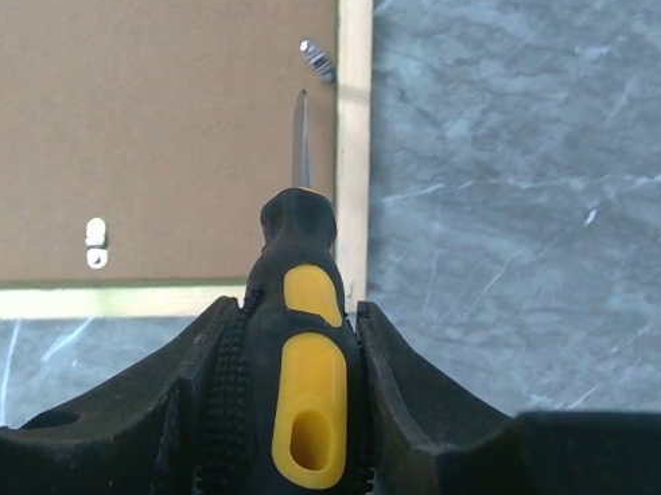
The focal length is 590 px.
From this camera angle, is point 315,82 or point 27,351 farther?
point 27,351

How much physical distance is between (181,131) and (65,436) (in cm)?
22.5

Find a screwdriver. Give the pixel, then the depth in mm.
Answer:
(311,361), 100 mm

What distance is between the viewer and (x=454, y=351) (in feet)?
1.058

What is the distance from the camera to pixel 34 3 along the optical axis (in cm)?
25.0

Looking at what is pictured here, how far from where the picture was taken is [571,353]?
33.0cm

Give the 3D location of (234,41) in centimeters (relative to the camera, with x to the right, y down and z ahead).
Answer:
(-4.4, -9.4, 26.3)

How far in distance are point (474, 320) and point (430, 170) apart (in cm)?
8.7

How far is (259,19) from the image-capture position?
0.858 ft

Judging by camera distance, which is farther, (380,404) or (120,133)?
(120,133)

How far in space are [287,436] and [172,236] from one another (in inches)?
8.10

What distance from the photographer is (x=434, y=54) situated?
0.283m

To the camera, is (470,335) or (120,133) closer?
(120,133)

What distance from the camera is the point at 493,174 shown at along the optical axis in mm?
301

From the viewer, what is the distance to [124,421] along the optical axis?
0.226ft

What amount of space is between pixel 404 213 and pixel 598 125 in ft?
0.358

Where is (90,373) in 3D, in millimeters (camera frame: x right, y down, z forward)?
(-126, 66, 305)

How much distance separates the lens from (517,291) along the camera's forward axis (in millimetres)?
318
